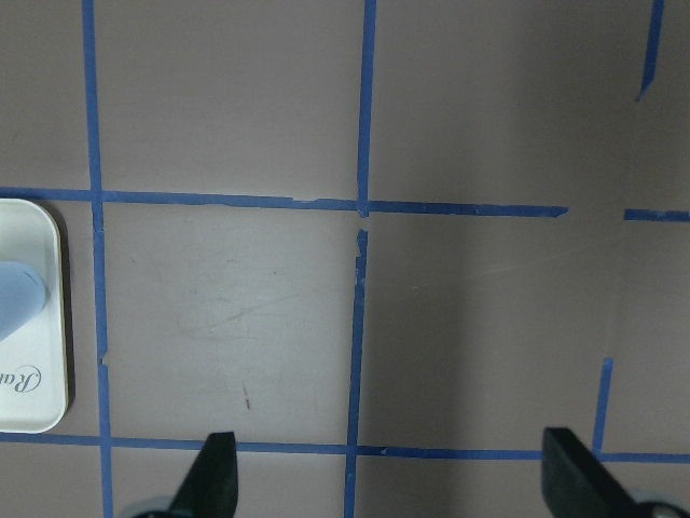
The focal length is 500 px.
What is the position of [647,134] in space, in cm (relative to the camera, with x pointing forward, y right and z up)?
(44.3, 26.6, 11.3)

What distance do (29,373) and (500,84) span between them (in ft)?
1.682

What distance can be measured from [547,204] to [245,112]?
0.283m

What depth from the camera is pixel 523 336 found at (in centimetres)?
47.5

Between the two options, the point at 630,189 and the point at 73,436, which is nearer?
the point at 630,189

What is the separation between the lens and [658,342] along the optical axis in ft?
1.562

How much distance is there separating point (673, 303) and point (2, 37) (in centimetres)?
65.0

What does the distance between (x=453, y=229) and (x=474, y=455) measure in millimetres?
227

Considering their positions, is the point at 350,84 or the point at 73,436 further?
the point at 73,436

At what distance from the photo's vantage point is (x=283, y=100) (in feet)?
1.439

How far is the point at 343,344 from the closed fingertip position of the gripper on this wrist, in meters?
0.317

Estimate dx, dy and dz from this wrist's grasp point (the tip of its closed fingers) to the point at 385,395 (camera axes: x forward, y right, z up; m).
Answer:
(0.324, 0.024, -0.073)

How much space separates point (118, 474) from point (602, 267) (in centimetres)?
51.0

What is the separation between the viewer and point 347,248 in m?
0.461

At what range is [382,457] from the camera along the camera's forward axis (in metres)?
0.495

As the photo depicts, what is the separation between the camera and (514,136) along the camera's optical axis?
44.4 cm

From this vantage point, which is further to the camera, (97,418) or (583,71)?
(97,418)

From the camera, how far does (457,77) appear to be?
43.5 centimetres

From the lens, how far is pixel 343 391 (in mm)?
484

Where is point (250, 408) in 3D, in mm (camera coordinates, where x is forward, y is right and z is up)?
(487, -95, -143)

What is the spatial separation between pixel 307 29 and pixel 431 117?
13.0 centimetres

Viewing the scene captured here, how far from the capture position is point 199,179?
0.450m

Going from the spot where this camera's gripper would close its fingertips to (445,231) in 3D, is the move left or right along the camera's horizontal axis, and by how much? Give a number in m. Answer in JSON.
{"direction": "right", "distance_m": 0.077}

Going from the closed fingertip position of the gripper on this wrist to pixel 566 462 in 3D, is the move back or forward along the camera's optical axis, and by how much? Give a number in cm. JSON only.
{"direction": "back", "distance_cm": 3.1}

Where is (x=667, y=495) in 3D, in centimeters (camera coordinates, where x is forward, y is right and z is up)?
(50.4, 32.4, -23.8)
